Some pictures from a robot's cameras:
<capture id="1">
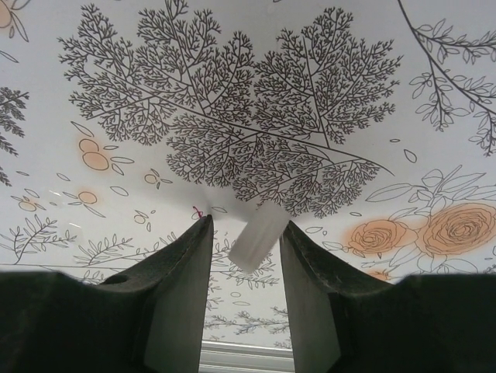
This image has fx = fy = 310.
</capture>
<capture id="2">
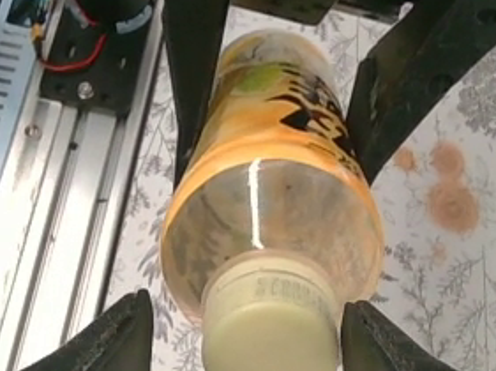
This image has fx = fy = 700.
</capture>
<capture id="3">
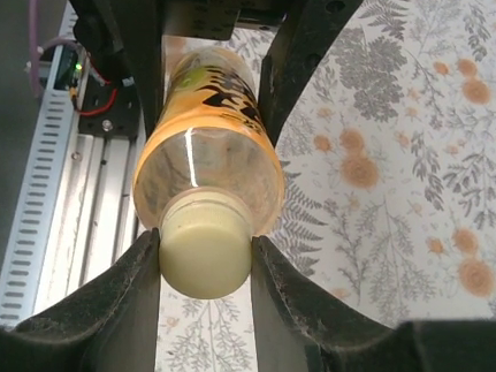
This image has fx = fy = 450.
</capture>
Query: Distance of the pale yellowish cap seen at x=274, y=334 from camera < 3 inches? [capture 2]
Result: nope
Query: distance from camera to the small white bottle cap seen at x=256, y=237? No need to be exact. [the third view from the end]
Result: I'd say 5 inches.
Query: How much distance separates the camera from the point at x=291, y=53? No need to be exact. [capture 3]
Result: Maybe 8 inches.
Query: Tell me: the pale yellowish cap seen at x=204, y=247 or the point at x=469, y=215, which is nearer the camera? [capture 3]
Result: The pale yellowish cap seen at x=204, y=247 is closest.
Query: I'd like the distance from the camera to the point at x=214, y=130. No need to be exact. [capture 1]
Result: Maybe 5 inches.
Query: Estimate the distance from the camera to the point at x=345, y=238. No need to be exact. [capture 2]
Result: It's roughly 7 inches from the lens.
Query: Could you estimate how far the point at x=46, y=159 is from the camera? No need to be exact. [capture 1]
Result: The point at x=46, y=159 sits about 5 inches away.
